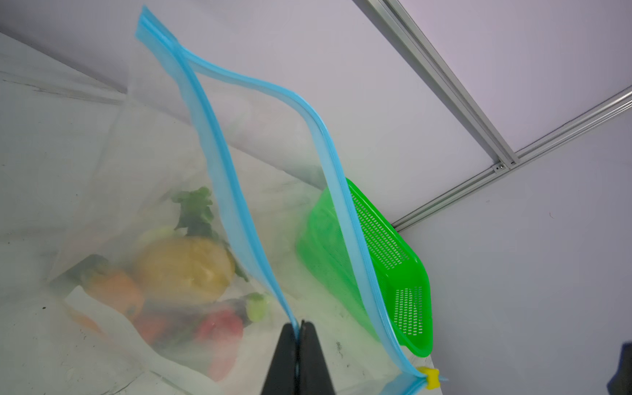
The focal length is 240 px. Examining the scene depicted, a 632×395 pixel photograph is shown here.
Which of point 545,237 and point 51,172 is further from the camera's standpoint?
point 545,237

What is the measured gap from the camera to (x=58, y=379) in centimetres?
23.0

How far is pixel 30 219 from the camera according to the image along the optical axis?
0.273 meters

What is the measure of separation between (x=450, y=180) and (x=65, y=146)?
3.002 ft

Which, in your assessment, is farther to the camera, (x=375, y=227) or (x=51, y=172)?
(x=375, y=227)

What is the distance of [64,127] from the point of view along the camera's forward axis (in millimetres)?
345

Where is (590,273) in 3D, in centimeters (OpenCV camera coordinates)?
(59.5, 15.5, 57.6)

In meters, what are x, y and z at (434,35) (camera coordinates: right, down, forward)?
(0.212, -0.275, 0.464)

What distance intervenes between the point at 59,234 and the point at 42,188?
0.065 metres

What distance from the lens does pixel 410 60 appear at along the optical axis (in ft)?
1.621

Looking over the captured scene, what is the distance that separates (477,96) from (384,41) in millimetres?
261

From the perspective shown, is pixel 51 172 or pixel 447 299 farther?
pixel 447 299

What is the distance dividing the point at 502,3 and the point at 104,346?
749 mm

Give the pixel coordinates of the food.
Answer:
[183,266]

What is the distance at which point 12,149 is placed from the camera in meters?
0.292

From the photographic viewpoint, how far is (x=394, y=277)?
71.5 centimetres

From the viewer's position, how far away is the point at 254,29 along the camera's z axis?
1.393ft

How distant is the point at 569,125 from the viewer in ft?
2.143
